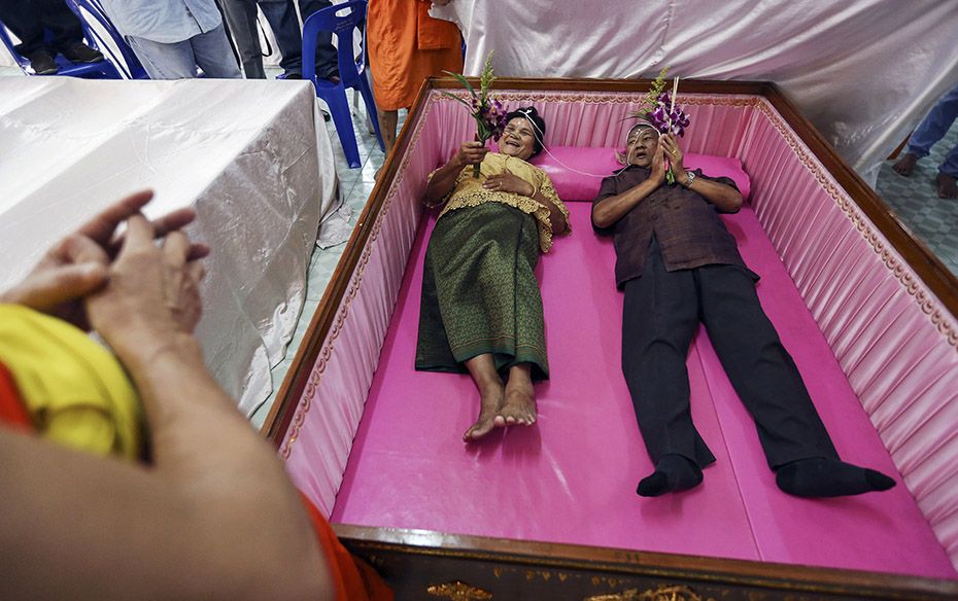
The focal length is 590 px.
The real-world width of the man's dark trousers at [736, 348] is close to 0.48m.
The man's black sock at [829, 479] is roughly 0.09m across.
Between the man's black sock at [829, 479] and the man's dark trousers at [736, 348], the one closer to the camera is the man's black sock.
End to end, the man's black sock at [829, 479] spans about 0.27m.
